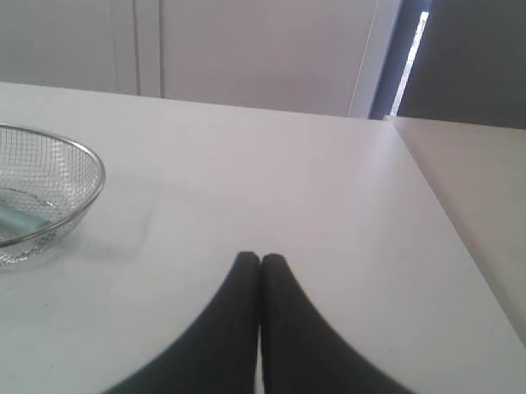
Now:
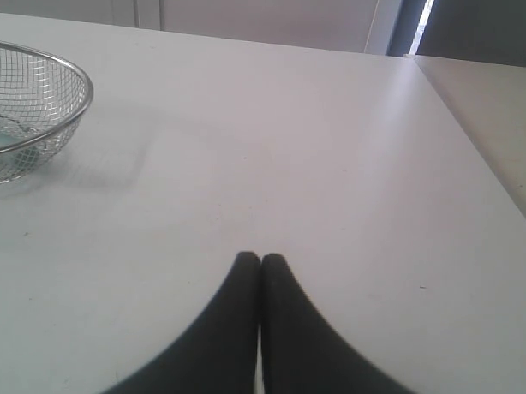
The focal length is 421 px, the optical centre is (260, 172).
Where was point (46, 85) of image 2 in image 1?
[62, 164]
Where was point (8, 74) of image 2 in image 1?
[28, 153]
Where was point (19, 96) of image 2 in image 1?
[37, 173]
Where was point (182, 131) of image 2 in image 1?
[182, 201]
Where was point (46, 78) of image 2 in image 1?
[63, 158]
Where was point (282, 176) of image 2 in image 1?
[271, 244]
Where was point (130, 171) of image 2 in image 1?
[136, 242]
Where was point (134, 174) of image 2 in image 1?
[140, 245]
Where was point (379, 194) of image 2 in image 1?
[357, 260]
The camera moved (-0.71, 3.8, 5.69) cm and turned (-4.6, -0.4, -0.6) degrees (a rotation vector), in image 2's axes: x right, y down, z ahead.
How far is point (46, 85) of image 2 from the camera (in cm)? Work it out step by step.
Same point in image 1: (62, 164)
Lens distortion: small
Without the rotation = (62, 164) rotated by (4.6, 0.4, 0.6) degrees = (65, 128)
Parallax in y = 128 - 85 = 43 px
Pixels from centre = 128 - 172 = -44 px
Depth = (focal length · move down - pixels from centre · move ahead) / parallax = (421 · 3.8 - (-44) · 5.69) / 43 = (1599.8 - (-250.36)) / 43 = 1850.16 / 43 = 43.0 cm
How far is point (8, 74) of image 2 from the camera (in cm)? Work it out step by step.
Same point in image 1: (28, 153)
Lens distortion: small
Without the rotation = (28, 153) rotated by (4.6, 0.4, 0.6) degrees = (31, 117)
Parallax in y = 117 - 74 = 43 px
Pixels from centre = 117 - 172 = -55 px
Depth = (focal length · move down - pixels from centre · move ahead) / parallax = (421 · 3.8 - (-55) · 5.69) / 43 = (1599.8 - (-312.95)) / 43 = 1912.75 / 43 = 44.5 cm
